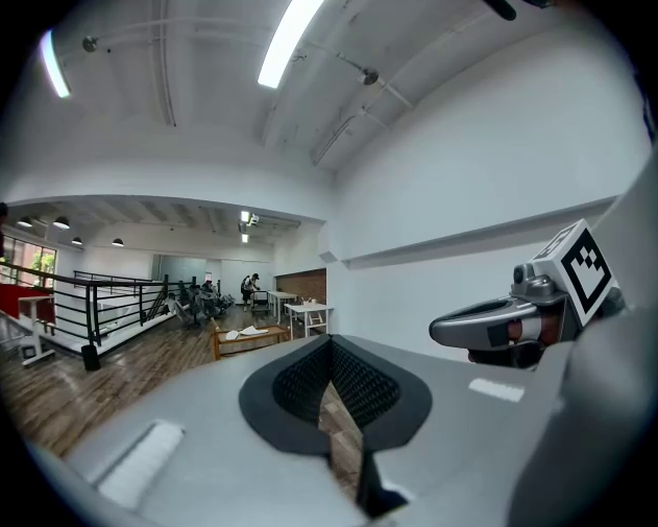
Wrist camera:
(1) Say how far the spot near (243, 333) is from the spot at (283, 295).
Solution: 3.32 m
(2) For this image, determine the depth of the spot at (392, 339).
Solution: 1.68 m
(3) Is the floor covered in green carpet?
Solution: No, it looks like wood.
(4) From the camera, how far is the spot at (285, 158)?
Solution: 2.19 m
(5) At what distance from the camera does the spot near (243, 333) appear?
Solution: 1.26 m
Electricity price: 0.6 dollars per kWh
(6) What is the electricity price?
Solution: The electricity price is 0.6 dollars per kWh.
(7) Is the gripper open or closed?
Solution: Partly open.
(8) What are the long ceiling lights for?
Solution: They are used to light up the room.
